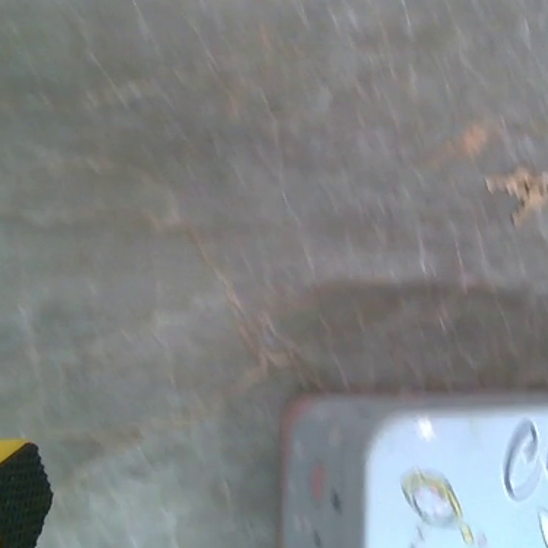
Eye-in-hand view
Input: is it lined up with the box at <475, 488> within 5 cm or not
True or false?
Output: false
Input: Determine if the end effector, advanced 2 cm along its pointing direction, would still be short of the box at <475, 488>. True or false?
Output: true
